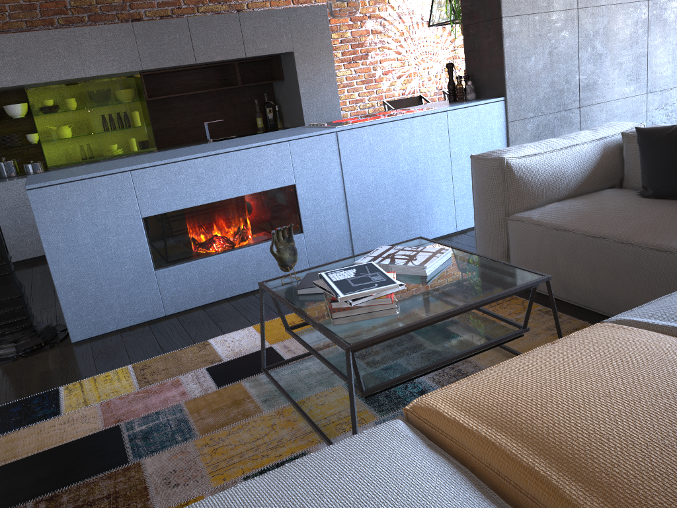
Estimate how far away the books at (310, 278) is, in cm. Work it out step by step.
Opposite edges: (297, 294), (330, 291)
Real span: about 12.2 cm
Apparent span = sqrt((330 - 297)^2 + (294 - 291)^2) = 33 px
Focal length: about 590 px
Depth = focal length * real span / apparent span = 590 * 12.2 / 33 = 218.1 cm
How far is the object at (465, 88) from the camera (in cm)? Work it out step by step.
Opposite edges: (466, 72), (466, 100)
Real span: about 20.2 cm
Apparent span = 100 - 72 = 28 px
Depth = focal length * real span / apparent span = 590 * 20.2 / 28 = 425.6 cm
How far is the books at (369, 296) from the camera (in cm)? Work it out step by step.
Opposite edges: (331, 302), (395, 277)
Real span: about 22.4 cm
Apparent span = sqrt((395 - 331)^2 + (302 - 277)^2) = 69 px
Depth = focal length * real span / apparent span = 590 * 22.4 / 69 = 191.5 cm
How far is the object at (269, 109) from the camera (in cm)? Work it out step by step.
Opposite edges: (265, 93), (272, 131)
Real span: about 41.1 cm
Apparent span = sqrt((272 - 265)^2 + (131 - 93)^2) = 39 px
Depth = focal length * real span / apparent span = 590 * 41.1 / 39 = 621.8 cm
